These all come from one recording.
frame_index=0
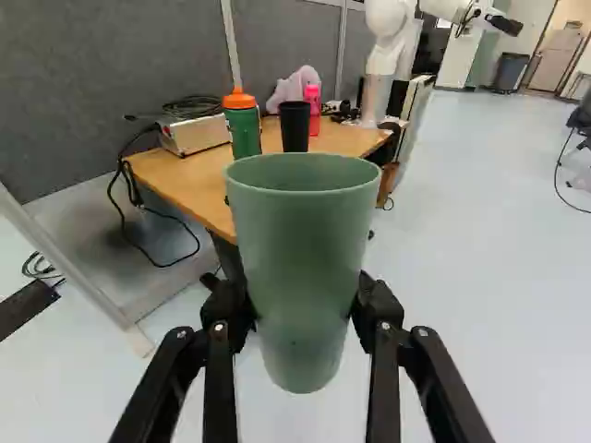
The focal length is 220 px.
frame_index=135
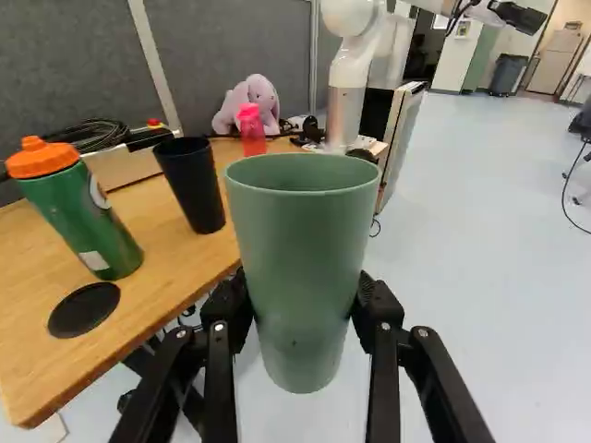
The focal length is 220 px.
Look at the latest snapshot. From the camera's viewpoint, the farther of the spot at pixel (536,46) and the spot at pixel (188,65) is the spot at pixel (536,46).
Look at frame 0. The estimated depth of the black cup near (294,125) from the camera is 22.1 inches.
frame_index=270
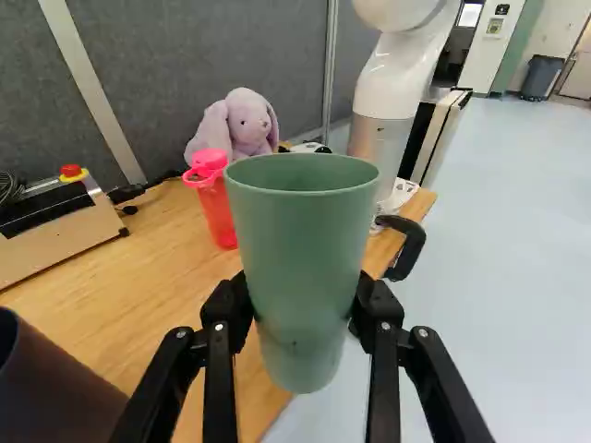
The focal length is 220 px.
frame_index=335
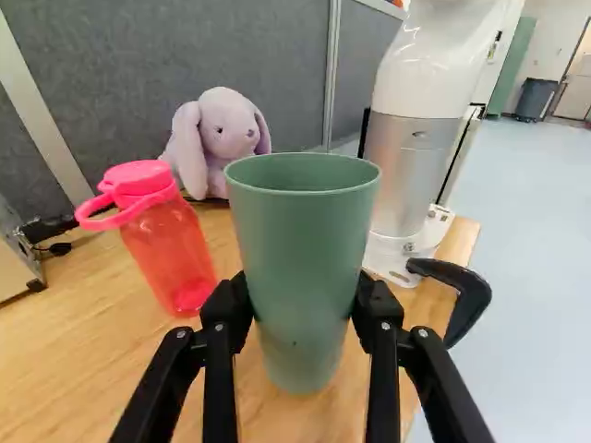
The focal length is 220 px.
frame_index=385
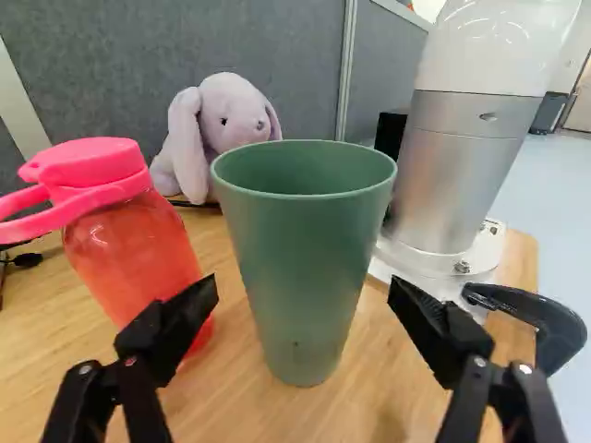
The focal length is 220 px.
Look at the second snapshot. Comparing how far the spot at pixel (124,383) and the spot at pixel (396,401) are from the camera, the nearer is the spot at pixel (396,401).
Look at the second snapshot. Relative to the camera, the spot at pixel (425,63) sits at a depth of 233.1 inches.
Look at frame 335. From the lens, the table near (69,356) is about 8.5 inches away.
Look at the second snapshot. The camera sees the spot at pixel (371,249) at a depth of 52.1 inches.
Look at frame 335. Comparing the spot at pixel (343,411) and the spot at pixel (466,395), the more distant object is the spot at pixel (343,411).
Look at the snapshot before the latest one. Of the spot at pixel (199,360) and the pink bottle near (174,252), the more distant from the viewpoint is the pink bottle near (174,252).
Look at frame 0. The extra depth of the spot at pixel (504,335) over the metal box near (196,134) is 8.6 inches.
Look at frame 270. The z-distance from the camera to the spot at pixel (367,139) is 16.2 inches.
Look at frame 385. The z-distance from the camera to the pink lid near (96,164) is 4.1 inches.
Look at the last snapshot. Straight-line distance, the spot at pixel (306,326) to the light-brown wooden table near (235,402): 3.9 inches.
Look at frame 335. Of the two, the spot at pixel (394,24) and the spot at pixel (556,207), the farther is the spot at pixel (556,207).
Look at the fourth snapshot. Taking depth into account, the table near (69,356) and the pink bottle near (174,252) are 6.4 inches apart.
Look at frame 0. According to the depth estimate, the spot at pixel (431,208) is 64.5 inches from the camera.
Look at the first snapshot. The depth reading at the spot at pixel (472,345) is 34.6 inches.
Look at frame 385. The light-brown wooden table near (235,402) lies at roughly 6.3 inches from the camera.
